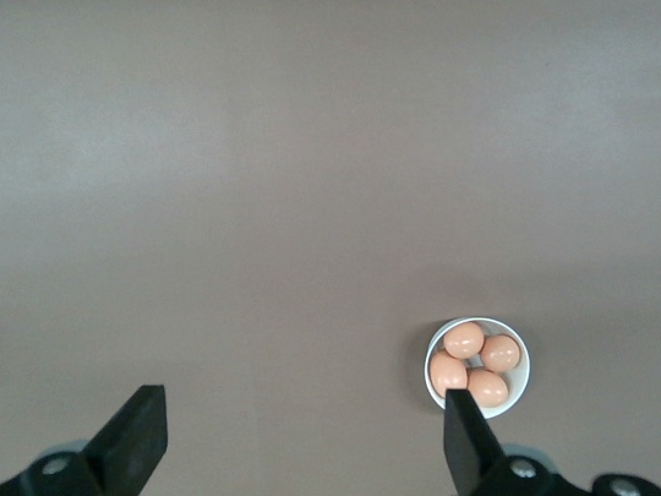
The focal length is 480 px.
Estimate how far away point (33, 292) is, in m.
0.566
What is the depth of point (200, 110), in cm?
55.1
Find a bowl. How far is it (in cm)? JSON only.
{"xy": [515, 377], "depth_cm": 53.3}
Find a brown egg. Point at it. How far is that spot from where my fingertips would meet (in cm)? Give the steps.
Where the fingertips would meet: at (309, 398), depth ~ 16.4 cm
Brown egg: at (448, 370), depth ~ 52.8 cm
Forward = object depth - fingertip depth = 52.8 - 16.4 = 36.4 cm
Right of the fingertips ~ 13.1 cm
Down from the fingertips ~ 10.1 cm
Straight-line distance = sqrt(forward**2 + right**2 + down**2) = sqrt(36.4**2 + 13.1**2 + 10.1**2) = 40.0 cm
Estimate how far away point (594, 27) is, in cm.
54.5
